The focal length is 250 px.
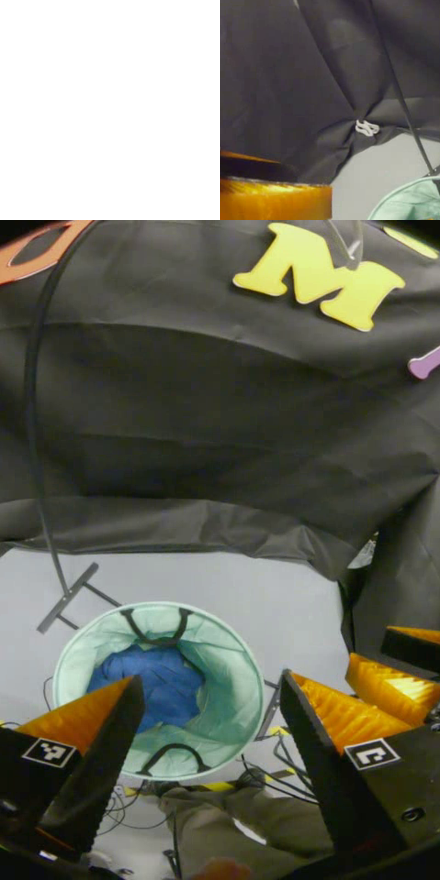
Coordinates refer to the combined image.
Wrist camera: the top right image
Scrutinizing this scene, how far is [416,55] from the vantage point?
2.634ft

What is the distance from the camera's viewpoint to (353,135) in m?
1.121

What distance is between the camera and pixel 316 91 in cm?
101.8

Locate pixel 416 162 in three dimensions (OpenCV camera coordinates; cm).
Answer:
(34.9, 24.2, 95.4)

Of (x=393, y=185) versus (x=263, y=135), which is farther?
(x=263, y=135)

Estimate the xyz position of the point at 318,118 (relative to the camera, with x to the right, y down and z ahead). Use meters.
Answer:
(-0.051, 0.042, 1.123)

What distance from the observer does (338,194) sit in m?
1.078

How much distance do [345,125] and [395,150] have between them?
0.253 meters

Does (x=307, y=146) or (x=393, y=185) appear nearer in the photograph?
(x=393, y=185)

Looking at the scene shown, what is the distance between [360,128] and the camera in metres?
1.112

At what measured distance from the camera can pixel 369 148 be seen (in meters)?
1.133

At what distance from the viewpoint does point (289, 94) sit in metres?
1.025

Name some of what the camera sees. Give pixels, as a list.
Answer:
- thin black stand pole (387, 56)

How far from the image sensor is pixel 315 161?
129.8cm

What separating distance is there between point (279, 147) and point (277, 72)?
20.34 inches

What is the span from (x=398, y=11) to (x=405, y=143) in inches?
24.86

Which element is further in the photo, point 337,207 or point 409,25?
point 337,207

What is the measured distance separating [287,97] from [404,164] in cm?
58.3
